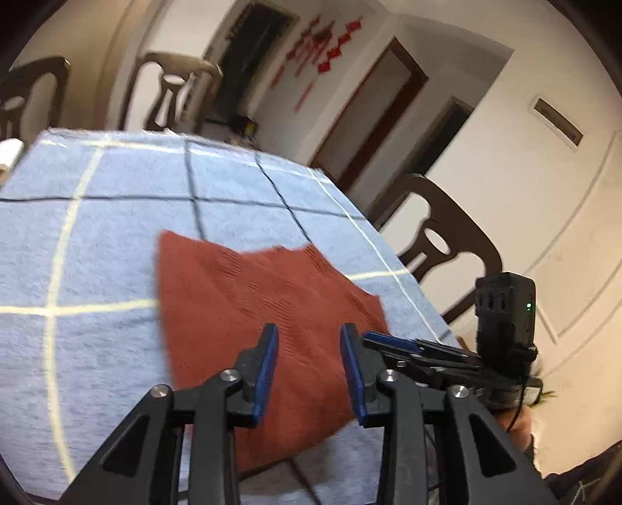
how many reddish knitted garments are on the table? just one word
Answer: one
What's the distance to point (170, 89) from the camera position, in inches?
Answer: 25.1
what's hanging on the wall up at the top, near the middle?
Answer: red hanging decorations
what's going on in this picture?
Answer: a gripper is reaching toward a reddish knitted garment lying on a table with a blue checked cloth, with another handheld gripper coming in from the right.
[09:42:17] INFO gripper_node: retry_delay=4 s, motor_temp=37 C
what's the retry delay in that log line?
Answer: the retry delay is 4 s.
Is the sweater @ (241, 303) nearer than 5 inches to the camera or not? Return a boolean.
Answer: False
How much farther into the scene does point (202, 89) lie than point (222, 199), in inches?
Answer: 74.1
